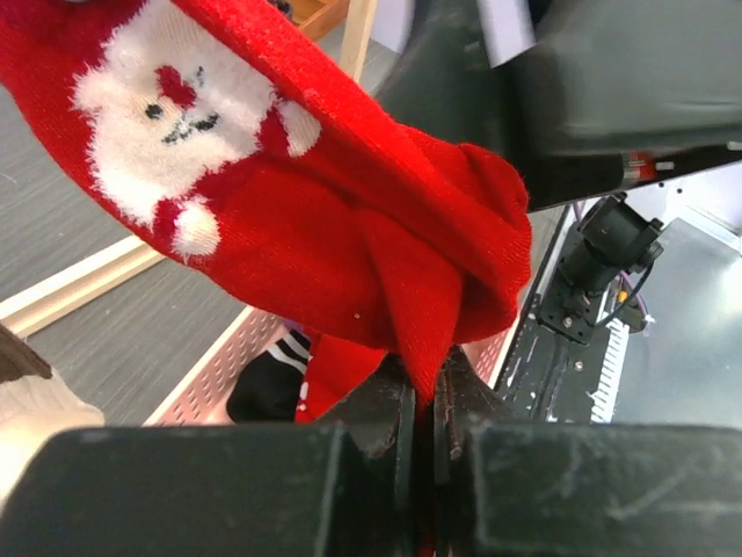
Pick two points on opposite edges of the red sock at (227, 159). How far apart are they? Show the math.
Physical size ≈ 4.9 cm
Edge pixels: (145, 240), (329, 60)
Size in pixels = sqrt((329 - 145)^2 + (240 - 60)^2) = 257 px
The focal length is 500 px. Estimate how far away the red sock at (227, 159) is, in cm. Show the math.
Distance = focal length * physical size / size in pixels = 500 * 4.9 / 257 = 9.5 cm
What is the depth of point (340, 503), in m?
0.04
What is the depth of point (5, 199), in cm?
48.1
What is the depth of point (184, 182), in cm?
9.2
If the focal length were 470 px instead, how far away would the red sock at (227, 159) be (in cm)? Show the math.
Distance = focal length * physical size / size in pixels = 470 * 4.9 / 257 = 9.0 cm
